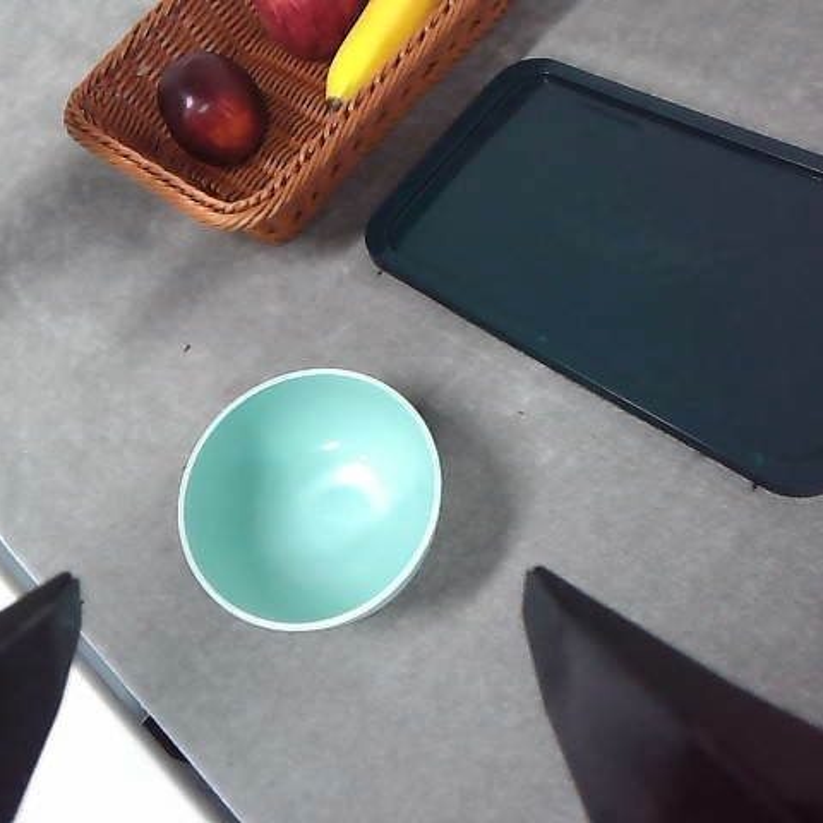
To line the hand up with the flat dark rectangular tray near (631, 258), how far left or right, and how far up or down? Shift it 167 mm to the right and 1 mm up.
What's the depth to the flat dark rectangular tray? Estimated at 394 mm.
